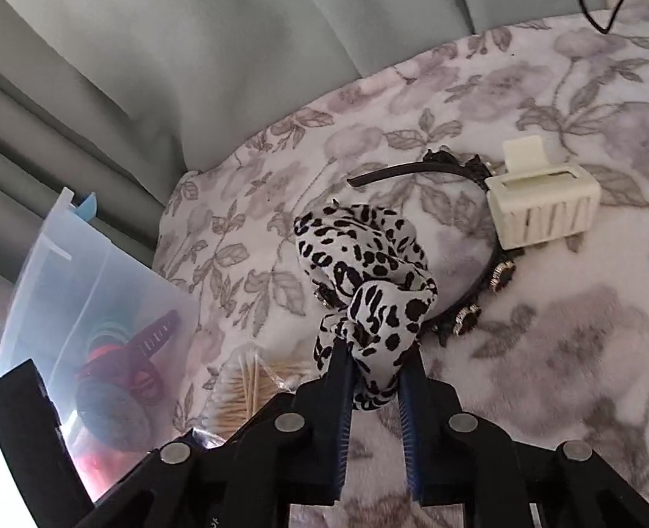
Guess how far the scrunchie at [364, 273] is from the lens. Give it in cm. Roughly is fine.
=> 12cm
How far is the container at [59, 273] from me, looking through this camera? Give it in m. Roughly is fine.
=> 0.22m
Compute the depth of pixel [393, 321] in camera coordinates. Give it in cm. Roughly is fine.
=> 10cm
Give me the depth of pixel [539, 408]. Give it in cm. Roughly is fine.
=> 13cm
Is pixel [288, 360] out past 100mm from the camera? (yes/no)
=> Yes
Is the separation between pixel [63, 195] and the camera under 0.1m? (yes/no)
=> No
